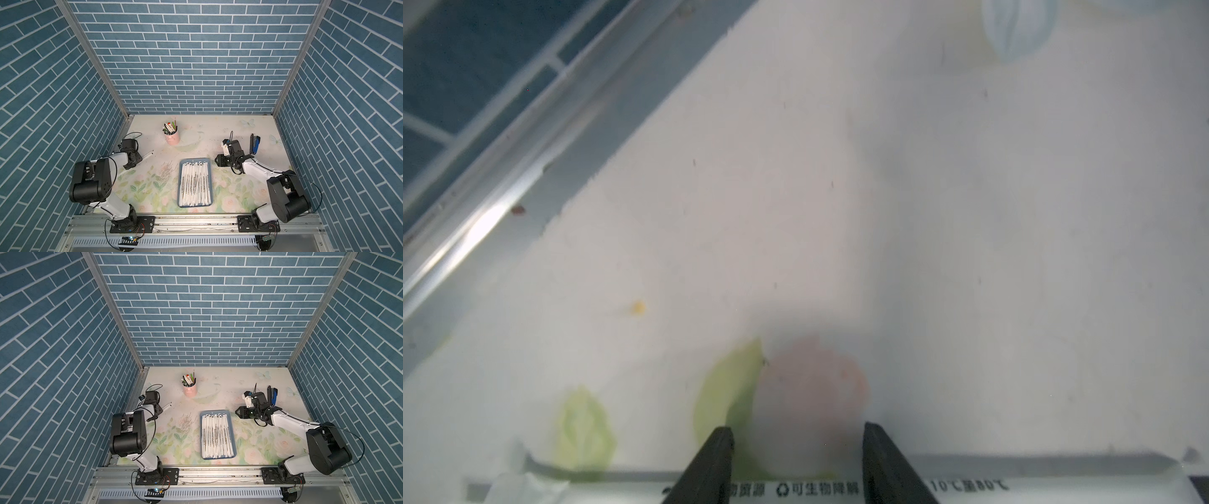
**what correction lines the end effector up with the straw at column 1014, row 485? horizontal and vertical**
Right: 7.4 cm, then down: 1.6 cm

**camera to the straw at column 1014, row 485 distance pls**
9.5 cm

